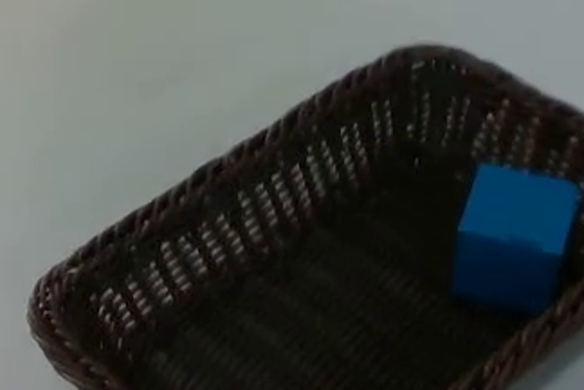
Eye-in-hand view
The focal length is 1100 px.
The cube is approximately 5 centimeters in width.
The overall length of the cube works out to 7 centimeters.
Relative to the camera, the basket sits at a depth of 56 centimeters.
